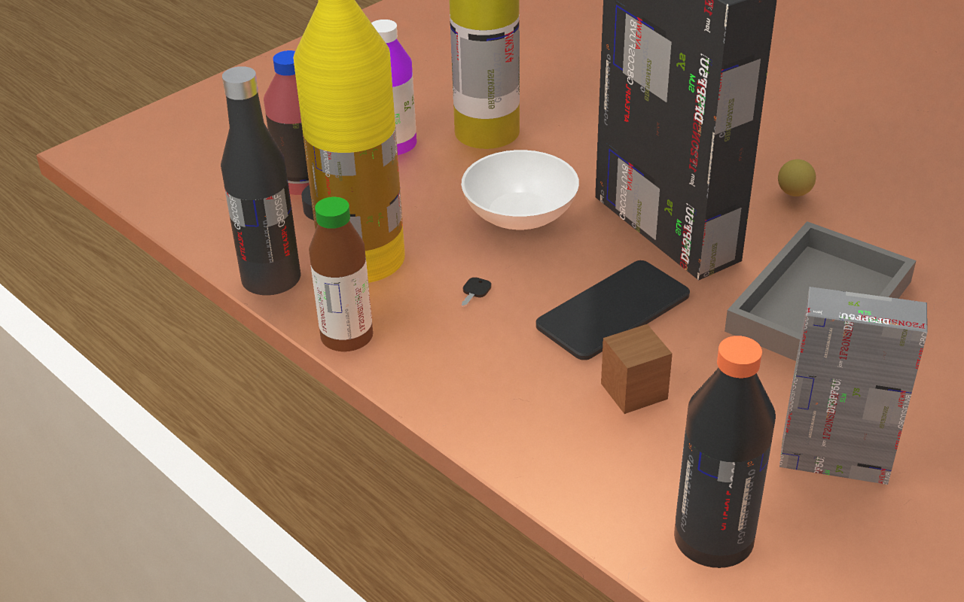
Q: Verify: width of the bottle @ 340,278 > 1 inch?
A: yes
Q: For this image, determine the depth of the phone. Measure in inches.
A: 49.0 inches
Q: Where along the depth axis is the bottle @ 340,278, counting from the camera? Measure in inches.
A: 45.7 inches
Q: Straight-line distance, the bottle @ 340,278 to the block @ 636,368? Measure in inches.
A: 10.8 inches
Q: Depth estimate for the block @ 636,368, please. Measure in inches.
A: 43.9 inches
